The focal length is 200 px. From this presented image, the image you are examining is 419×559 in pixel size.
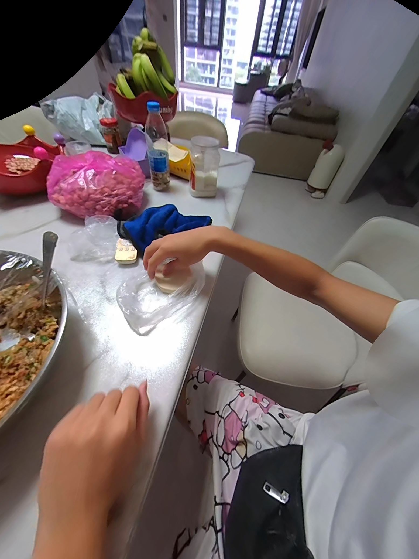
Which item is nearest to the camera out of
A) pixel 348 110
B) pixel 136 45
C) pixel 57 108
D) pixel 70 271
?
pixel 70 271

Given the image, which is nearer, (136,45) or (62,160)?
(62,160)

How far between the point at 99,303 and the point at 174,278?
0.500 ft

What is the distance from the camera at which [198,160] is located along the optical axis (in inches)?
23.70

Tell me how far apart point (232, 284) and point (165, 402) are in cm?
93.6

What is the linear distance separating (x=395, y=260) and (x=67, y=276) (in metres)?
1.059

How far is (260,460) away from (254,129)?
2.724 meters

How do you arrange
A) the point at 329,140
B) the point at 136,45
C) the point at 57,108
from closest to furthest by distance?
the point at 136,45
the point at 57,108
the point at 329,140

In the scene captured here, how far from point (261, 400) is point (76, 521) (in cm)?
47.5

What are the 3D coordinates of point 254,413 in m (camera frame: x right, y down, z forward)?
(0.107, 0.319, 0.476)

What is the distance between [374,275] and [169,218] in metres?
0.777

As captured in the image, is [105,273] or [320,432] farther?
[105,273]

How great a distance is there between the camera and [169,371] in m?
0.329

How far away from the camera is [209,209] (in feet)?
2.178

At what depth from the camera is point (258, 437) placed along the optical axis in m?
0.424

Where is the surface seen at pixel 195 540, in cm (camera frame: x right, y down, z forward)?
(-2.8, 53.4, 40.8)

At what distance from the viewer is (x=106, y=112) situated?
803mm

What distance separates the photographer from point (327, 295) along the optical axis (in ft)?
1.191

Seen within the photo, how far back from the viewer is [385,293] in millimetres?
727

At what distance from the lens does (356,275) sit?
781 mm

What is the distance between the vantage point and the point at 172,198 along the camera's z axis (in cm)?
68.3

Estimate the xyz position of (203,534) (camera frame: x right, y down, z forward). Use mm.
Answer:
(-12, 523, 409)

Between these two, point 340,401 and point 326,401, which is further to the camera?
point 326,401
